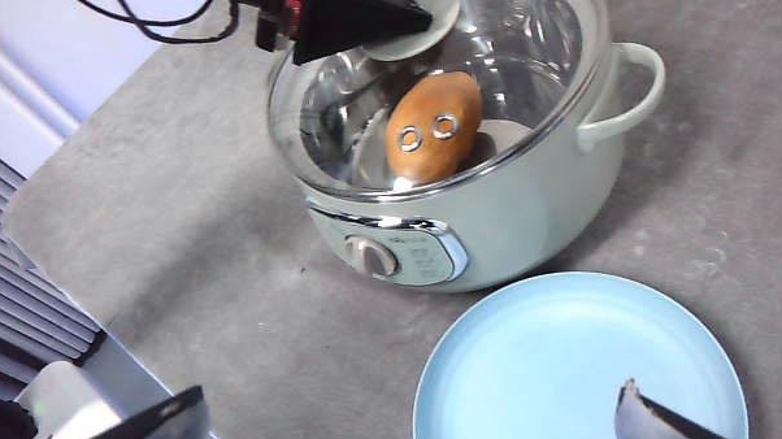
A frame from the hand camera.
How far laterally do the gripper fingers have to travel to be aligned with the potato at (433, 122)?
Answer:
About 14 mm right.
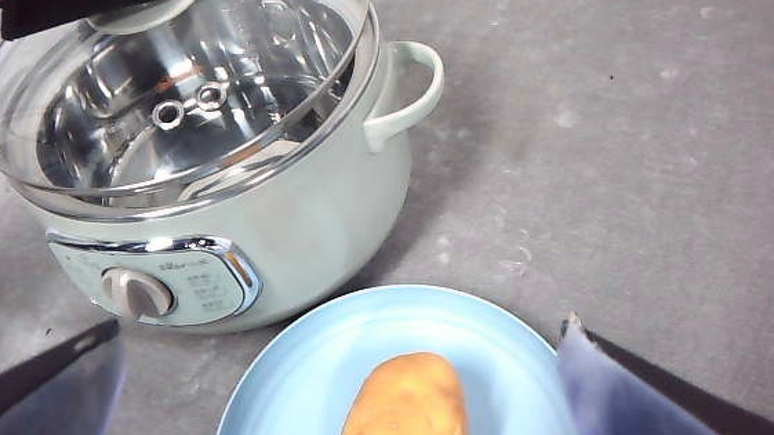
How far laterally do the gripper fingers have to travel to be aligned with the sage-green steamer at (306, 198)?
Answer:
About 19 mm left.
